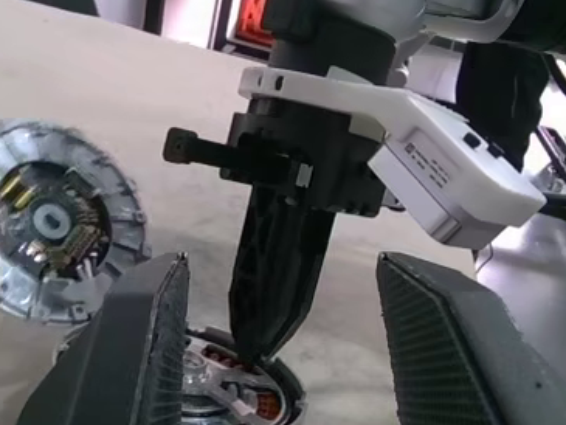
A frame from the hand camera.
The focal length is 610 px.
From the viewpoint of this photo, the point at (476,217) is 171 millimeters away.
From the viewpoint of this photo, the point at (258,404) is 210 millimeters away.
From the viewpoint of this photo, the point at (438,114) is 190 millimeters away.
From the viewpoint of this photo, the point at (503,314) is 78 millimeters away.
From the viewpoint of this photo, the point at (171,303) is 87 millimeters away.
